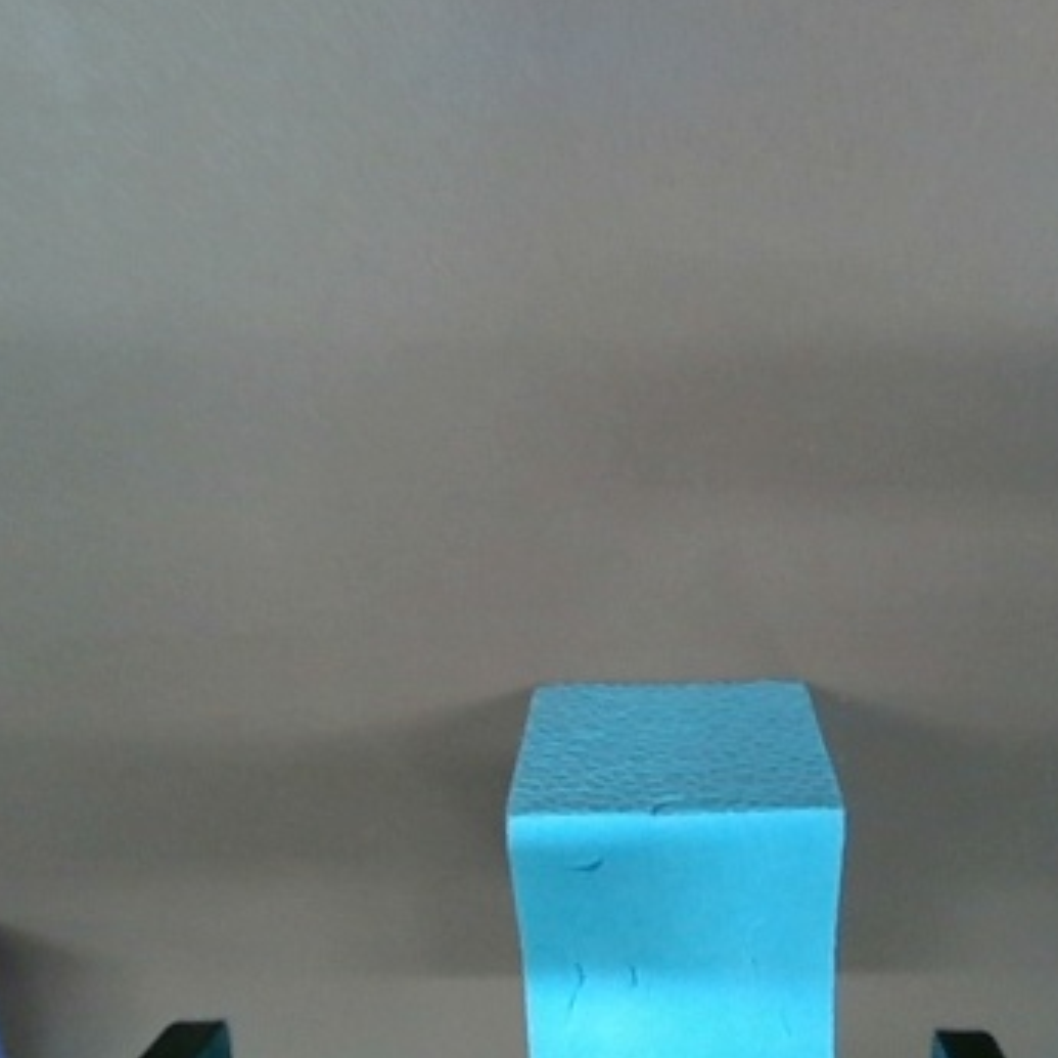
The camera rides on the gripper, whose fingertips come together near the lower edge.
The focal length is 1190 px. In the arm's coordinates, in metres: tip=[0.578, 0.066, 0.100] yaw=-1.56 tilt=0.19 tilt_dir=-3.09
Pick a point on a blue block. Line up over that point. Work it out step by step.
Blue block: pixel (673, 811)
Going straight down, the gripper lands at: (603, 879)
Error right in the image ≈ 0.012 m
Error up in the image ≈ 0.012 m
Image right, in the arm's axes = (cos(yaw), sin(yaw)) = (cos(-1.56), sin(-1.56)) = (0.011, -1.000)
Image up, in the arm's axes = (-sin(yaw), cos(yaw)) = (1.000, 0.011)
Move = error right × image right + error up × image up = 0.012 × (0.011, -1.000) + 0.012 × (1.000, 0.011) = (0.012, -0.012) m
Target = tip + move = (0.578, 0.066) + (0.012, -0.012) = (0.590, 0.054) m
Distance to move = √(0.012² + (-0.012)²) = 0.017 m
Already lined up (within 0.02 m)? 0.017 < 0.02, so yes
